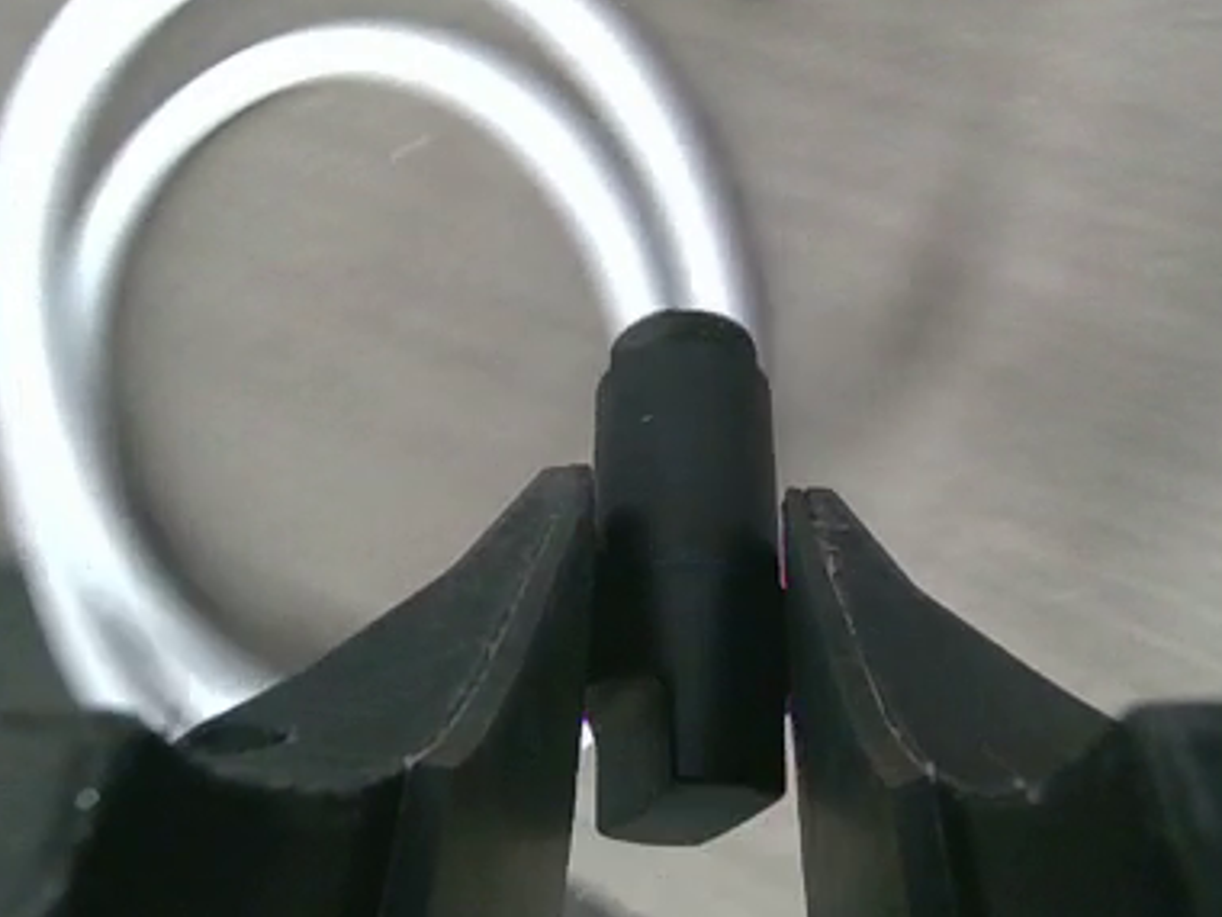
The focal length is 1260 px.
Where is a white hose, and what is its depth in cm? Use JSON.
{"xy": [651, 220], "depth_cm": 31.2}
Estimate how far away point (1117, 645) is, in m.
0.285
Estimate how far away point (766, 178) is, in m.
0.305
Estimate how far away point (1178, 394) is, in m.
0.275
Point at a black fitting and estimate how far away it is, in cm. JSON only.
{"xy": [686, 635], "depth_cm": 12.7}
